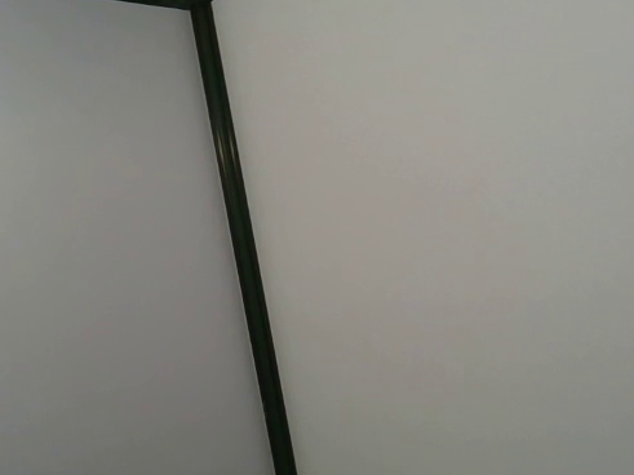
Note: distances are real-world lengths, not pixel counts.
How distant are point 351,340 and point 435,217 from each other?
0.791 feet

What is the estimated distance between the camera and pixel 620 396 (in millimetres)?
612

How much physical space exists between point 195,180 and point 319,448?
1.645ft

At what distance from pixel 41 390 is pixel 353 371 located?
0.452m

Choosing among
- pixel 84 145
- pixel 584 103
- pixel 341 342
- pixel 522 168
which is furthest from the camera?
pixel 341 342

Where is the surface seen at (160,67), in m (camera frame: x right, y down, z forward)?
(-0.257, -0.278, 0.906)

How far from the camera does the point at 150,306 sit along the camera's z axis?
85.4 cm

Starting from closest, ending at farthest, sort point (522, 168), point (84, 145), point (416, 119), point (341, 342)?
1. point (522, 168)
2. point (416, 119)
3. point (84, 145)
4. point (341, 342)

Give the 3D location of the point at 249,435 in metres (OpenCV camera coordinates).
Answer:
(-0.119, 0.350, 0.965)

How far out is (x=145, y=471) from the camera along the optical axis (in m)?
0.819

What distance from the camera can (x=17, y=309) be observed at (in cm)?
70.9

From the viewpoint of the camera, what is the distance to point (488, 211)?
0.681 metres

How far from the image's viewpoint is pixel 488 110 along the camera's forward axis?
26.14 inches

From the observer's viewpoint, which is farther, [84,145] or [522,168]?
[84,145]

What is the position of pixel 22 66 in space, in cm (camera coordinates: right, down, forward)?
(-40.8, -23.8, 74.5)

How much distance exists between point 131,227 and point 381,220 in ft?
1.243

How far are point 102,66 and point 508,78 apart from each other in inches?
22.52

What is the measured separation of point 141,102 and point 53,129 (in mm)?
154

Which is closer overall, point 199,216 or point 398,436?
point 398,436

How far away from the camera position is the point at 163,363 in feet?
2.820

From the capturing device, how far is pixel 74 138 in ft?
2.587

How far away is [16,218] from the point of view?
28.36 inches

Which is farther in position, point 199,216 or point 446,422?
point 199,216
